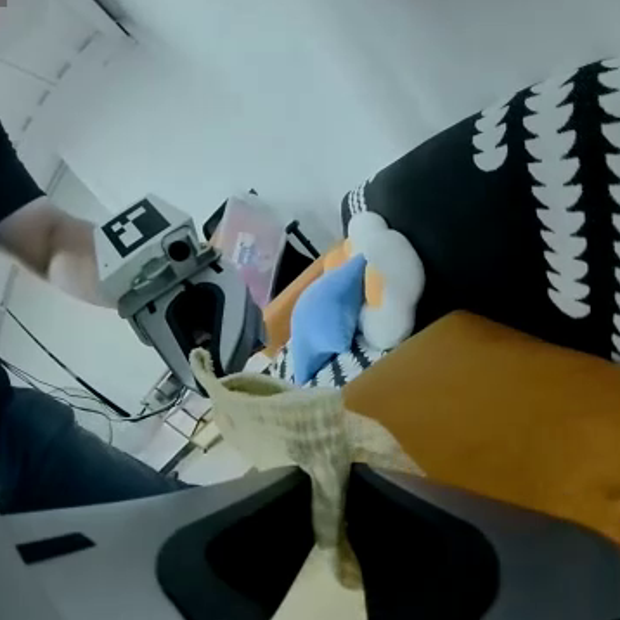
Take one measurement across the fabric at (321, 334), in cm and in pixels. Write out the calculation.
Physical span ≈ 26.6 cm
Opposite edges: (314, 373), (335, 268)
Span in the image = √((335 − 314)² + (373 − 268)²) = 107 px
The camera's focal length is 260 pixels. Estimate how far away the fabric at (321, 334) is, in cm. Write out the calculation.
Depth = focal length × physical span ÷ span in the image = 260 × 26.6 ÷ 107 = 64.6 cm
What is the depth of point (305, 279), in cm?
98.9
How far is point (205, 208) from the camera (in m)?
1.600
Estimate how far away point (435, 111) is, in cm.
25.9
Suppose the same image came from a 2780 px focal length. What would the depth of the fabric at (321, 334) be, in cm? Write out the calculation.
Depth = focal length × physical span ÷ span in the image = 2780 × 26.6 ÷ 107 = 691.1 cm
